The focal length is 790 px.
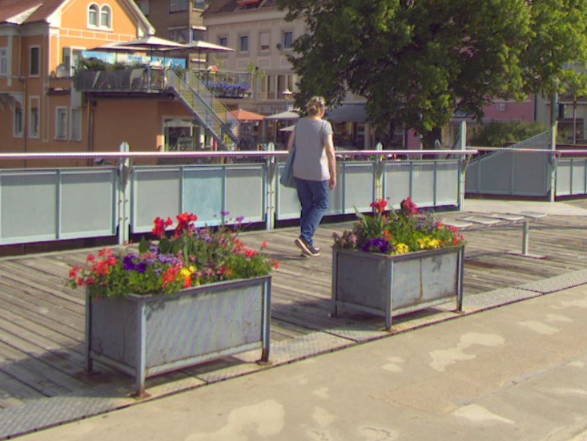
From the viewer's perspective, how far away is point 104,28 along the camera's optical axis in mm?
51151

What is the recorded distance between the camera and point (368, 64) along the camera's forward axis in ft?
115

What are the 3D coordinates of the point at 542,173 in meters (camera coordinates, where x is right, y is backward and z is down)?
(4.90, -15.90, -0.91)

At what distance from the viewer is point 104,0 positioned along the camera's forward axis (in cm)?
5101

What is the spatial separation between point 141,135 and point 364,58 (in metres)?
14.5

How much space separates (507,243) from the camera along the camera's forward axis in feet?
32.1

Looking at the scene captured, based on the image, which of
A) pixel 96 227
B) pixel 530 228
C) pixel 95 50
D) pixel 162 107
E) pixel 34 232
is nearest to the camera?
pixel 34 232

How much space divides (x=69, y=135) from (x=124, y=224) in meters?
40.5

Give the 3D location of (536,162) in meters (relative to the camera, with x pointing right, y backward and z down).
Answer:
(4.81, -15.90, -1.12)

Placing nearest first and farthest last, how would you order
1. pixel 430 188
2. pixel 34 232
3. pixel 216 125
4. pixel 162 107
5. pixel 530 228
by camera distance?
pixel 34 232, pixel 530 228, pixel 430 188, pixel 216 125, pixel 162 107

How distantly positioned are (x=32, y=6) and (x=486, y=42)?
32123mm

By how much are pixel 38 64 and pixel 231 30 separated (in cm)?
1814

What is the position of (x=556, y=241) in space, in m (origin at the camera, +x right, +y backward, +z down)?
(3.21, -9.99, 0.23)

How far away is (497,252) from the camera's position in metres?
9.05

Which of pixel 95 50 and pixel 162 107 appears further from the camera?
pixel 95 50

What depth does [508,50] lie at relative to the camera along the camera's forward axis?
1120 inches

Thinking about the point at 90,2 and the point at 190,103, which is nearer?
the point at 190,103

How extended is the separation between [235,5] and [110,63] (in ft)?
59.1

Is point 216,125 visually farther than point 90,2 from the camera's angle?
No

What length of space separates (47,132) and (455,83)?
28.7 meters

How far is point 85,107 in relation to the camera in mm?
46008

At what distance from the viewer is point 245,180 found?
10082mm

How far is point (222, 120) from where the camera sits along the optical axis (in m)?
38.5
